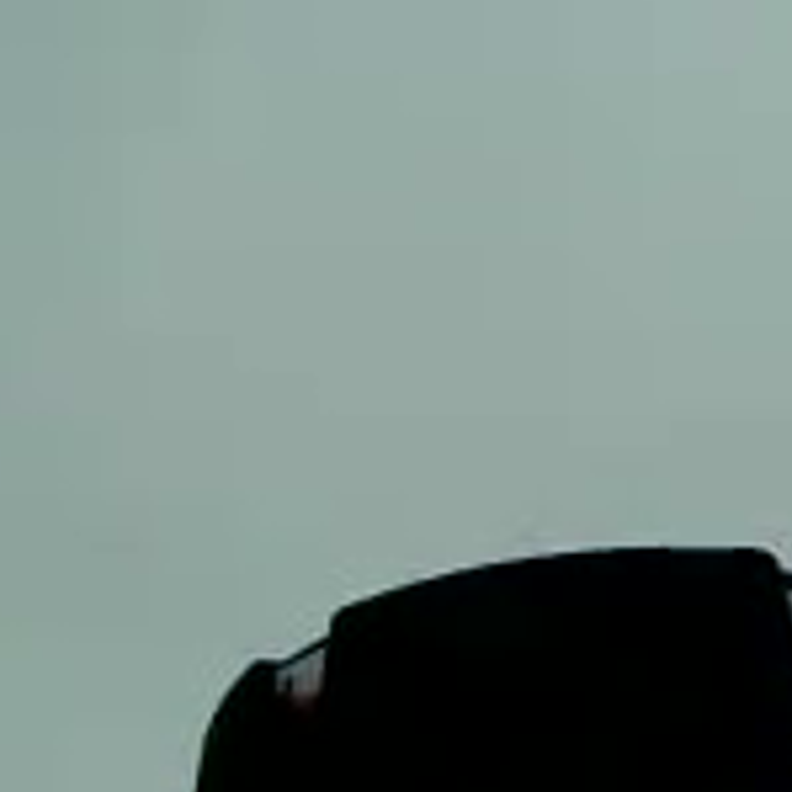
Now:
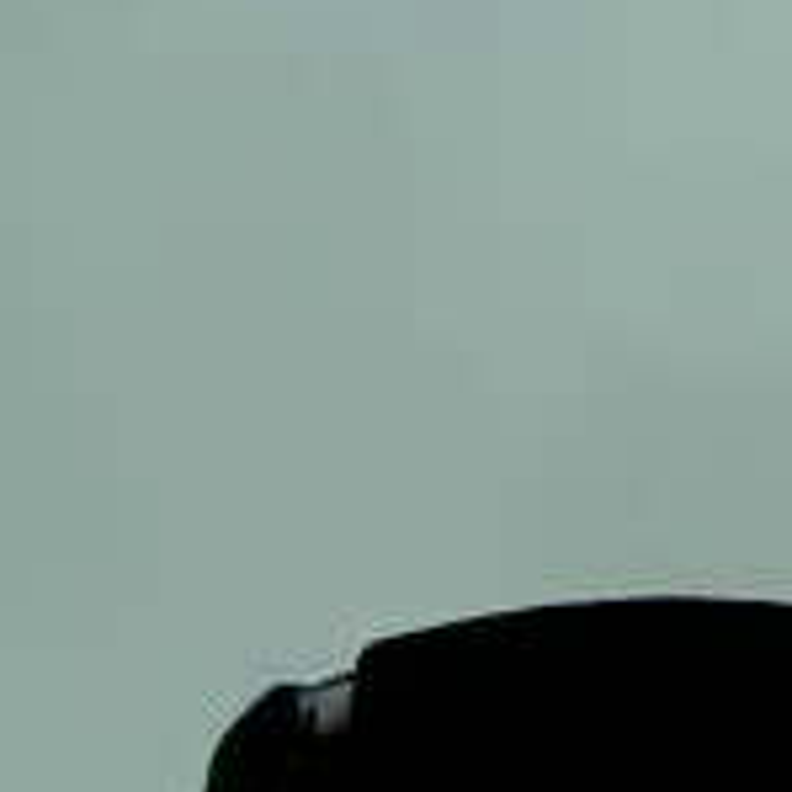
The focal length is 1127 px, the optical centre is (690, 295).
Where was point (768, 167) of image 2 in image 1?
out of view
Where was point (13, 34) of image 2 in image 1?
[65, 113]
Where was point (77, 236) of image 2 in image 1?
[132, 297]
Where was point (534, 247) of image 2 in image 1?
[588, 267]
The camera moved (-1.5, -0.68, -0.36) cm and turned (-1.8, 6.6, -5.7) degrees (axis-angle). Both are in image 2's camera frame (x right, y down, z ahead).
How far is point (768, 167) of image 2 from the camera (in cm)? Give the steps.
In image 1: out of view, so can't triangulate
Depth by eye ≈ 29.8 cm
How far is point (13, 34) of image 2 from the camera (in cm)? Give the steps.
In image 1: (65, 113)
Lens distortion: too large to triangulate
Depth by eye ≈ 22.9 cm
